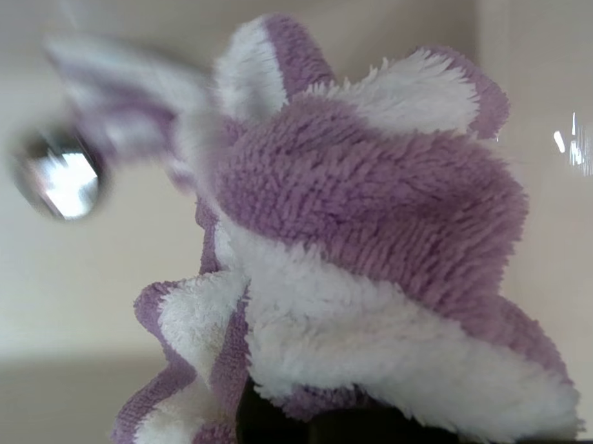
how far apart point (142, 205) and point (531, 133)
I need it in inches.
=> 11.2
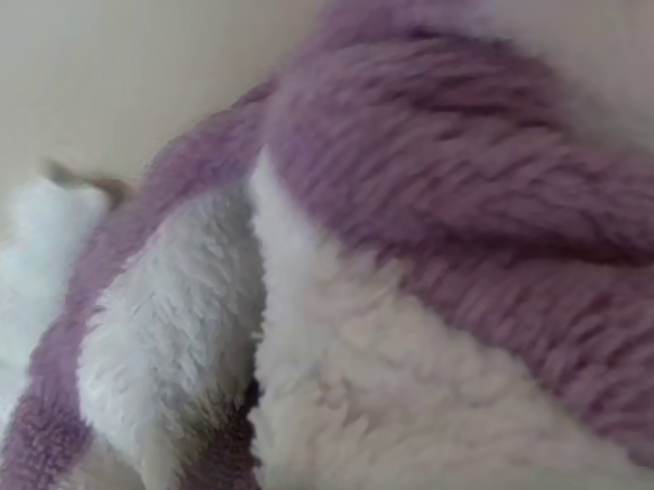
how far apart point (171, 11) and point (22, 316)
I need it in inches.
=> 2.3
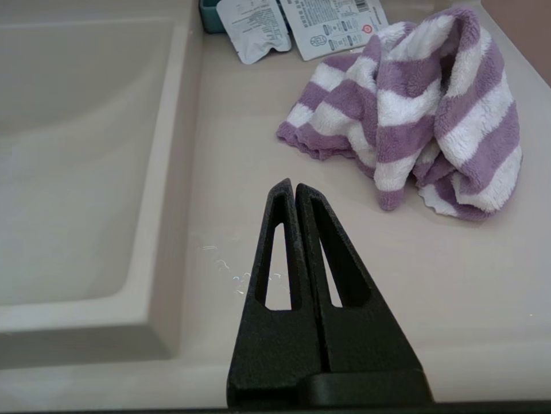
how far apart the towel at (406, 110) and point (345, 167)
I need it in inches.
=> 3.1
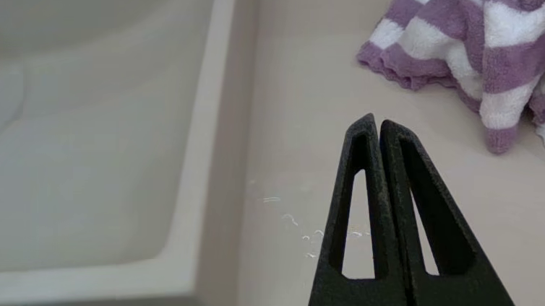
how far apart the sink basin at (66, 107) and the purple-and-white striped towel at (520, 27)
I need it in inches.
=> 14.7
